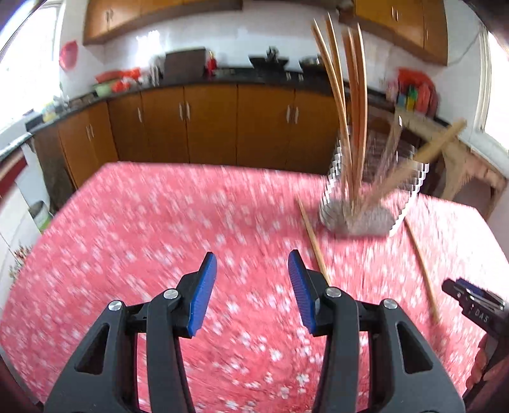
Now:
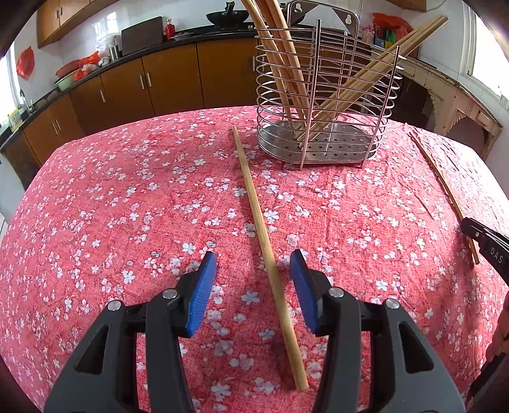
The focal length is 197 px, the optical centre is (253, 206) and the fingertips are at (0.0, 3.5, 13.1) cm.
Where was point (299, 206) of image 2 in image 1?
[346, 266]
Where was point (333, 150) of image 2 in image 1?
[368, 225]
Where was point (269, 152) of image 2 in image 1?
[328, 224]
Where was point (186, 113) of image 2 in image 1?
[252, 172]
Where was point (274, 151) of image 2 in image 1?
[332, 223]
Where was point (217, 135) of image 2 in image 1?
[285, 202]
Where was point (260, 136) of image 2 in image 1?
[320, 210]
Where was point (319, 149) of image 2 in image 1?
[360, 224]
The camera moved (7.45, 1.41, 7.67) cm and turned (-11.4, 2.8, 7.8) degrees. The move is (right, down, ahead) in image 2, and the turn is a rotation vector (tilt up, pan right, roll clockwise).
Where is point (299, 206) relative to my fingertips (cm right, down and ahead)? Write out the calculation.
Same point in image 1: (346, 266)
Lens distortion: too large to triangulate
Depth: about 15.7 cm
Right of the camera = (x - centre x) * depth / focal length = (299 - 253) * 15.7 / 197 = 3.7 cm
Down from the camera = (y - centre y) * depth / focal length = (206 - 206) * 15.7 / 197 = 0.0 cm
Offset = (right, down, depth) - fingertips = (3.7, 0.0, 15.7) - (0.0, 3.5, 13.1) = (3.7, -3.5, 2.6) cm
Would closing now pinch that exact spot? no
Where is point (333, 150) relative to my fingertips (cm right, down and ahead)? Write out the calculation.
Same point in image 1: (368, 225)
Lens distortion: too large to triangulate
Depth: about 19.5 cm
Right of the camera: about 8.6 cm
Down from the camera: about -6.0 cm
Offset = (right, down, depth) - fingertips = (8.6, -6.0, 19.5) - (0.0, 3.5, 13.1) = (8.6, -9.5, 6.4) cm
Would closing now pinch that exact spot? no
